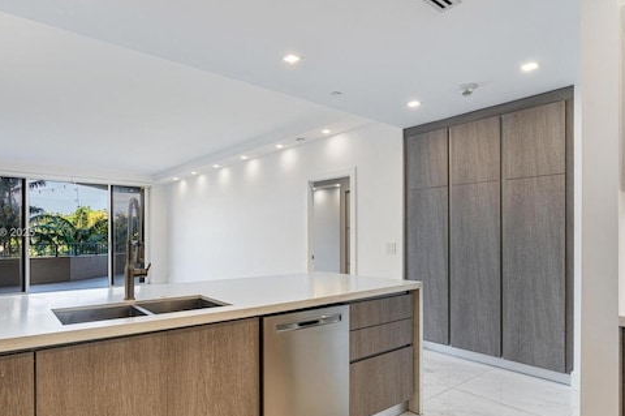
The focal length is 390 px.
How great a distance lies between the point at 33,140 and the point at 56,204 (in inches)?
109

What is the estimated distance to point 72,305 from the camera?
68.4 inches

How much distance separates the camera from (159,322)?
150 cm

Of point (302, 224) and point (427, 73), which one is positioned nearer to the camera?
point (427, 73)

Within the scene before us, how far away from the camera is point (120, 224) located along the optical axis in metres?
9.10

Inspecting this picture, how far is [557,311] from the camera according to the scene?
3.43 meters

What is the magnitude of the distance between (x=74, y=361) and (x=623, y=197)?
229cm

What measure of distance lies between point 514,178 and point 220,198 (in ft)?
17.5

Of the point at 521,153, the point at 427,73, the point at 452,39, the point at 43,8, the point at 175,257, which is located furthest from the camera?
the point at 175,257

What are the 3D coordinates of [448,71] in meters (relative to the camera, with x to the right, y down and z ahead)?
(1.01, -1.02, 3.07)

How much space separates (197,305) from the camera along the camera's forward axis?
210 centimetres

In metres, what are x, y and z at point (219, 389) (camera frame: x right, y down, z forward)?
(-0.42, 0.82, 1.68)

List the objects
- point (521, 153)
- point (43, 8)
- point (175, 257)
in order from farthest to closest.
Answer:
point (175, 257) > point (521, 153) > point (43, 8)

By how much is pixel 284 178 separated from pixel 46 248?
5.88m

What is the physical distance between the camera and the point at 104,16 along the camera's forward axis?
2152 millimetres

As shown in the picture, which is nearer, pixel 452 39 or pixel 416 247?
pixel 452 39

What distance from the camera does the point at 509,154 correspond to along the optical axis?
150 inches

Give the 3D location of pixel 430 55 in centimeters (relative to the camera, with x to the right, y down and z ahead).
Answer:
(80, -104, 280)

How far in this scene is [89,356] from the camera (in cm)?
134

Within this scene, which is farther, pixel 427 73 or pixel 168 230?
pixel 168 230

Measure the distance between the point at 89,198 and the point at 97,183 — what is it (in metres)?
0.41

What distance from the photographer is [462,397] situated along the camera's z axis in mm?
3063

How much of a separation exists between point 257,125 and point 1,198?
6.18 m
